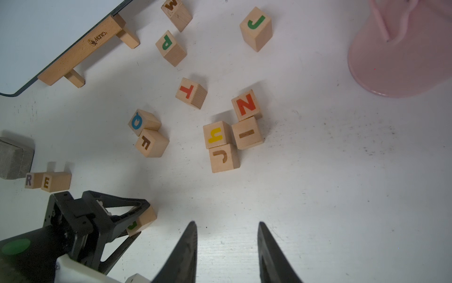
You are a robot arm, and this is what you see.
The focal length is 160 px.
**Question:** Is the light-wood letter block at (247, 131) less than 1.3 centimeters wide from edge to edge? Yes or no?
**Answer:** no

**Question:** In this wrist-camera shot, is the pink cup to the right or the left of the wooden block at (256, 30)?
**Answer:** right

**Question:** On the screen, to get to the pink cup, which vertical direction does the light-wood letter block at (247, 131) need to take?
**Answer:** up

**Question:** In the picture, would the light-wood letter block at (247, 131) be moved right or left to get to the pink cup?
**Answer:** right

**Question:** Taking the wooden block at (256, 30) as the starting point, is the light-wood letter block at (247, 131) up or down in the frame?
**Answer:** down

